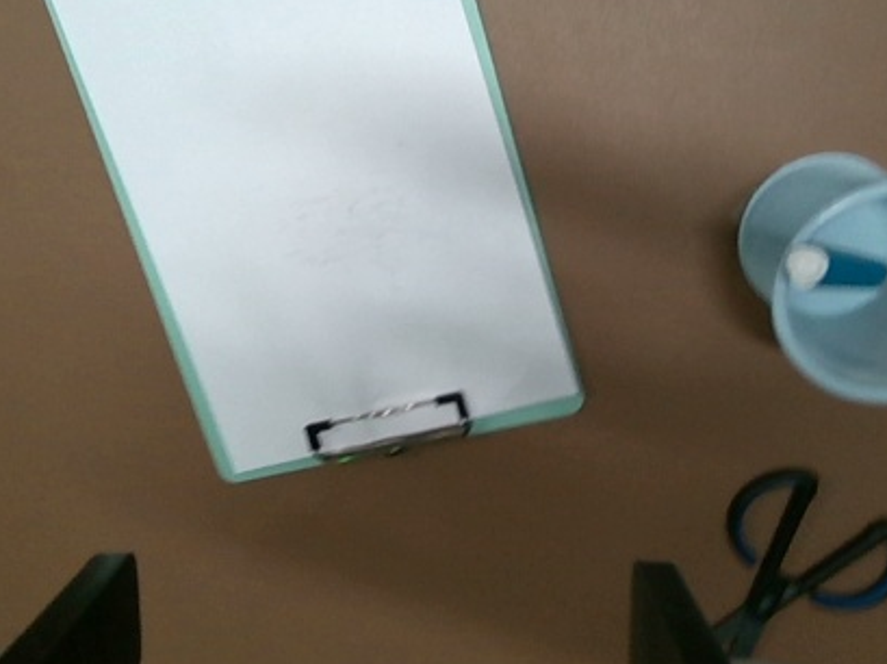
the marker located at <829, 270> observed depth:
33.7 cm
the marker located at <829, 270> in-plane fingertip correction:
16.6 cm right, 4.1 cm up
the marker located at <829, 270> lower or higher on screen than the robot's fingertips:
higher
